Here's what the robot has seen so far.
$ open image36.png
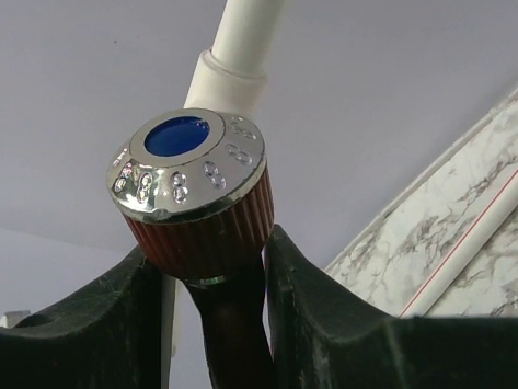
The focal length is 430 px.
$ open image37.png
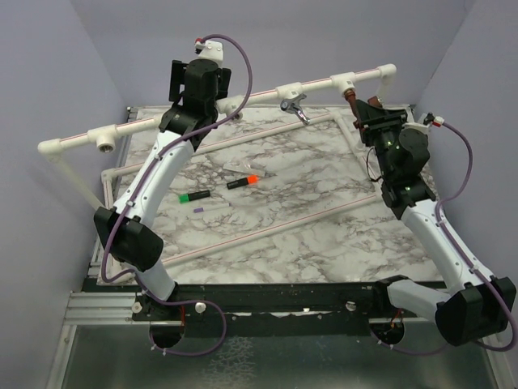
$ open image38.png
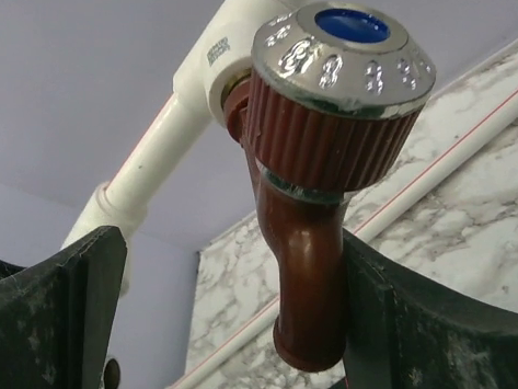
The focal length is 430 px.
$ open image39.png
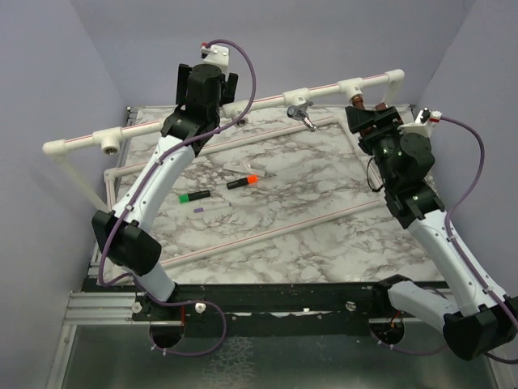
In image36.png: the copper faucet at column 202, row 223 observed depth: 0.096m
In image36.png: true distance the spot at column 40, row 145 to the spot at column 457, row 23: 0.610m
